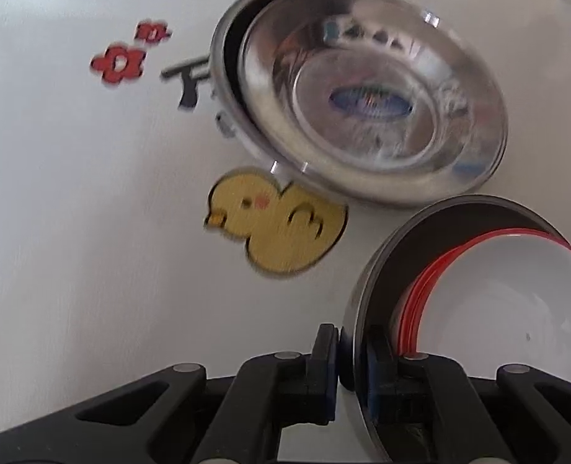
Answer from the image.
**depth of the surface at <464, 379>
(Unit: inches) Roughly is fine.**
The depth is 3 inches.

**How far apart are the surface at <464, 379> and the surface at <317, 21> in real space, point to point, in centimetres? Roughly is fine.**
About 24 centimetres.

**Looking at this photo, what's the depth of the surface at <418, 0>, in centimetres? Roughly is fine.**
It's roughly 33 centimetres from the lens.

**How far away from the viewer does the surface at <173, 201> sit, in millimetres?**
Looks like 218 millimetres.

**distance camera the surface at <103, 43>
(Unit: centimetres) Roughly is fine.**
About 24 centimetres from the camera.

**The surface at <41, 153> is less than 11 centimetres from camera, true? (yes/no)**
no

